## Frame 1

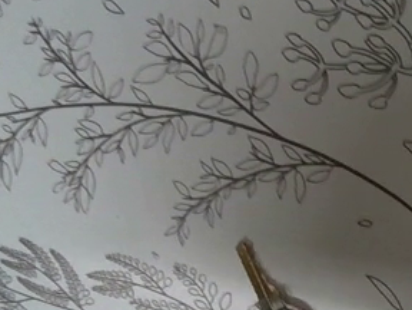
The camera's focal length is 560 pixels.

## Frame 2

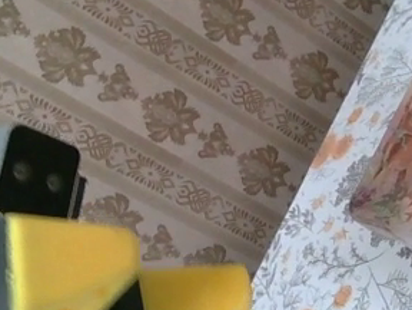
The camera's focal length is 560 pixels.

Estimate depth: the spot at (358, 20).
about 74.1cm

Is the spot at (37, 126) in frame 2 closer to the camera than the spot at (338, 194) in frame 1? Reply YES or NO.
NO

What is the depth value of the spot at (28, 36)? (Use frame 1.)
about 14.4cm

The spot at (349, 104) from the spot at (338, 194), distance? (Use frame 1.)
about 2.0cm

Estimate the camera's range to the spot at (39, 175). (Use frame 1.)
about 14.7cm

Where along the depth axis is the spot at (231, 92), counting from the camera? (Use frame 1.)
about 12.7cm

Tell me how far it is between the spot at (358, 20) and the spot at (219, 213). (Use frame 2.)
about 31.8cm

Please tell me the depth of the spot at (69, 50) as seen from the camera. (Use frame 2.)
about 65.5cm

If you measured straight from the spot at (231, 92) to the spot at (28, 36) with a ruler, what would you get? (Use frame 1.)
about 5.4cm

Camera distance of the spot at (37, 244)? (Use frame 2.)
about 17.3cm

